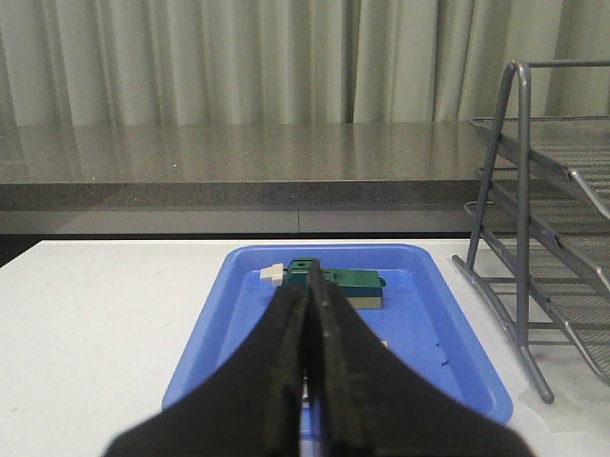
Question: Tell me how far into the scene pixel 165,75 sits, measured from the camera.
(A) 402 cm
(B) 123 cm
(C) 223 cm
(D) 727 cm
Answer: B

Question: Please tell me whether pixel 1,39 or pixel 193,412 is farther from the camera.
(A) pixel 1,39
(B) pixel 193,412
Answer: A

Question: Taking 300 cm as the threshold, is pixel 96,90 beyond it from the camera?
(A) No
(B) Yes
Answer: A

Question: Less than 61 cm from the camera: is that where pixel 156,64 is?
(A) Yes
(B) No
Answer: B

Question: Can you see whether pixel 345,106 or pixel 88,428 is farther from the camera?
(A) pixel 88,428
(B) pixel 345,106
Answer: B

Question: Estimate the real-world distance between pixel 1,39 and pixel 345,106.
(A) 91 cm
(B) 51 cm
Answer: A

